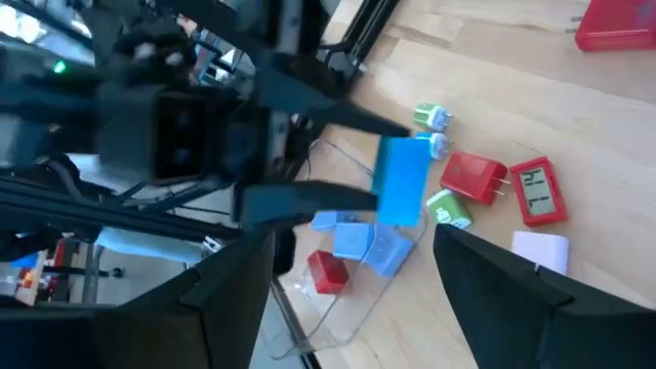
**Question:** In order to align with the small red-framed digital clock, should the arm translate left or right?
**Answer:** right

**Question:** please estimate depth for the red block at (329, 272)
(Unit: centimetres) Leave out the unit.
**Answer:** 46.9

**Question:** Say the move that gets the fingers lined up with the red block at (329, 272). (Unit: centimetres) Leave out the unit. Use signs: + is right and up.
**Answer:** -0.7, -22.7

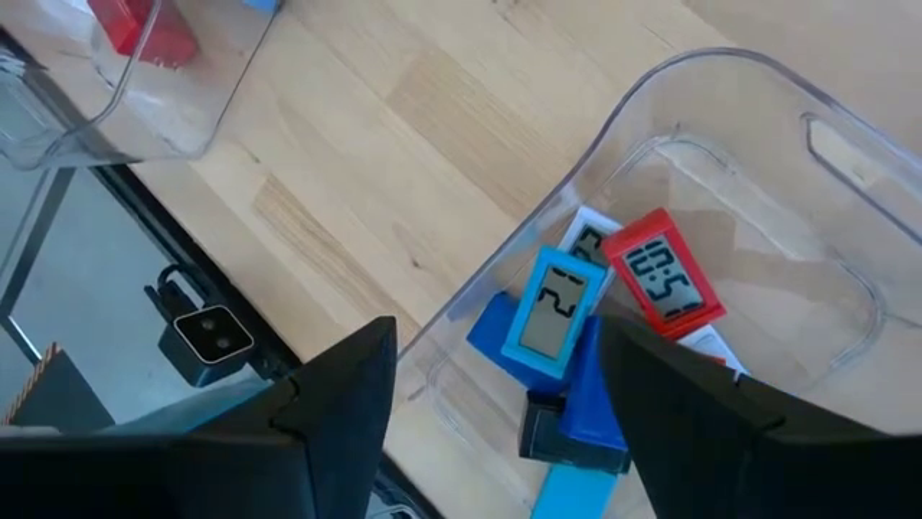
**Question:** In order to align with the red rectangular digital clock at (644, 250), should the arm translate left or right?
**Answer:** right

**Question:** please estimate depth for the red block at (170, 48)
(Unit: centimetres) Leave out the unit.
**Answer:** 27.6

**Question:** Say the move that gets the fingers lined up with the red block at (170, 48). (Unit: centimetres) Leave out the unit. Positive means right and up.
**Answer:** -18.3, +7.5

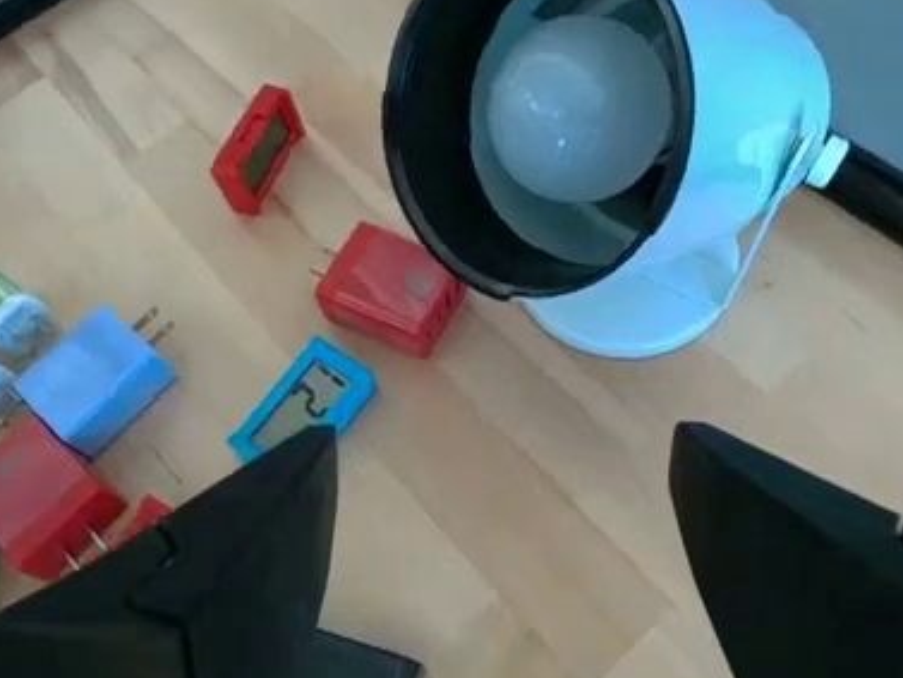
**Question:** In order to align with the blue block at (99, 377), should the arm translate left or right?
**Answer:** left

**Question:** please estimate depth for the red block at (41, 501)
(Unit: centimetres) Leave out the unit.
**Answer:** 32.7

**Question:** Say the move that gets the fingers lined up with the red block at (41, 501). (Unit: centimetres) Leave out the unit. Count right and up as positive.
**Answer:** -17.9, -12.8

